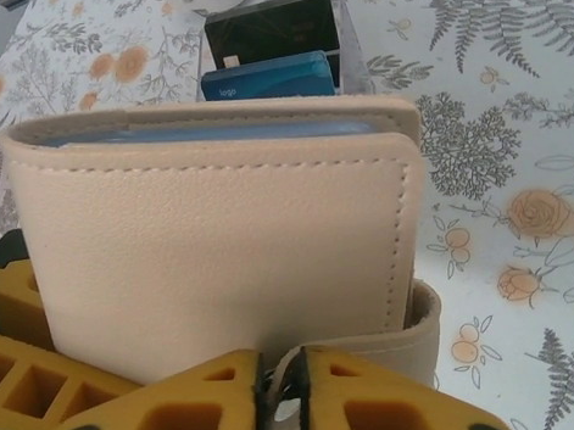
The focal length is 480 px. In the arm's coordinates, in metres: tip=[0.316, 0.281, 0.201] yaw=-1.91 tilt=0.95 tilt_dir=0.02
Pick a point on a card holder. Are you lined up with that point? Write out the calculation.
Card holder: at (179, 253)
Spot straight below the gripper: (444, 388)
Offset right in the picture: about -0.007 m
Offset up in the picture: about 0.018 m
Picture right, in the arm's axes = (cos(yaw), sin(yaw)) = (cos(-1.91), sin(-1.91)) = (-0.333, -0.943)
Picture up, in the arm's axes = (-sin(yaw), cos(yaw)) = (0.943, -0.333)
Move = offset right * picture right + offset up * picture up = -0.007 * (-0.333, -0.943) + 0.018 * (0.943, -0.333) = (0.019, 0.001) m
Goal = tip + move = (0.316, 0.281) + (0.019, 0.001) = (0.335, 0.282) m
Distance to move = sqrt(0.019^2 + 0.001^2) = 0.019 m
Lined up (within 0.02 m)? 0.019 < 0.02, so yes
